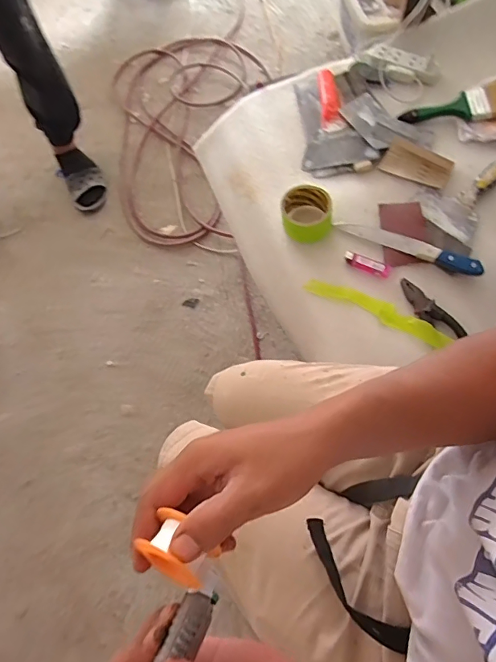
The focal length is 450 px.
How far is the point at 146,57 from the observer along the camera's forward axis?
182.8cm

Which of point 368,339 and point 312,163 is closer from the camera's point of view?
point 368,339

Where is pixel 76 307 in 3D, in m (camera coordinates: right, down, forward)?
(-0.491, -0.070, 1.412)

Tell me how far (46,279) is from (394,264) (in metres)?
1.12

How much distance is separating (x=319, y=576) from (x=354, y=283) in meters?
0.45

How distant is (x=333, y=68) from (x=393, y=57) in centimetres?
12.7

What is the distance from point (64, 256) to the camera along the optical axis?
1485 mm

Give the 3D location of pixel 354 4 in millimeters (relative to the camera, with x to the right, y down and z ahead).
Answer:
(355, -1047, 1422)

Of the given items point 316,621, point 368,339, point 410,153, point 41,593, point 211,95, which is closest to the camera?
point 316,621

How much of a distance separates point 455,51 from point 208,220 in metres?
0.79

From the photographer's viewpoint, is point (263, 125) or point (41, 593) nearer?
point (263, 125)

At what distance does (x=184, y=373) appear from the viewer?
4.153ft

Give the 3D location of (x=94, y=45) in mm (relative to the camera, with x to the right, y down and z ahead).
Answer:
(-614, -1186, 1983)

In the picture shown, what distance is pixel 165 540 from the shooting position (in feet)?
0.87

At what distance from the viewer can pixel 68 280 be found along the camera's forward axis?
1.45 metres

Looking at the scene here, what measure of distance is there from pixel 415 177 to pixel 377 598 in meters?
0.69

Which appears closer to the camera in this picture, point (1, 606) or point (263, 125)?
point (263, 125)

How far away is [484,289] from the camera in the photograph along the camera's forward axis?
0.69 metres

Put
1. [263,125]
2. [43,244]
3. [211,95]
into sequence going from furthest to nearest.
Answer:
[211,95], [43,244], [263,125]

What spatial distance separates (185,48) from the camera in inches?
72.11

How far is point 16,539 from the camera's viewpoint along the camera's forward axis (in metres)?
1.17

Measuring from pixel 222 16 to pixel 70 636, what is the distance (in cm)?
218.7

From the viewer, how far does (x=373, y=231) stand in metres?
0.77
